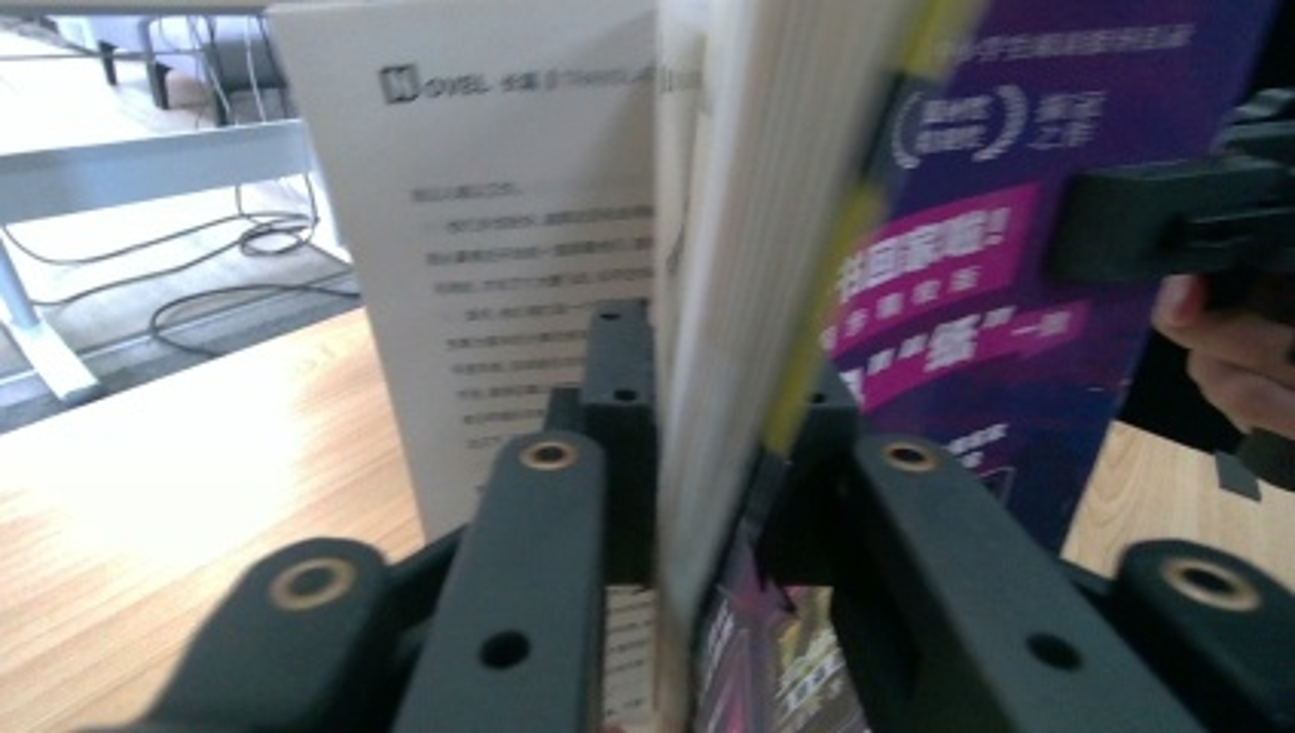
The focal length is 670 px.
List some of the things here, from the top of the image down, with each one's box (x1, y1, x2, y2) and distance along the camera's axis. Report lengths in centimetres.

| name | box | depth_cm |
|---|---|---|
| gray metal desk frame | [0, 122, 315, 403] | 138.2 |
| black cable | [31, 214, 318, 308] | 205.4 |

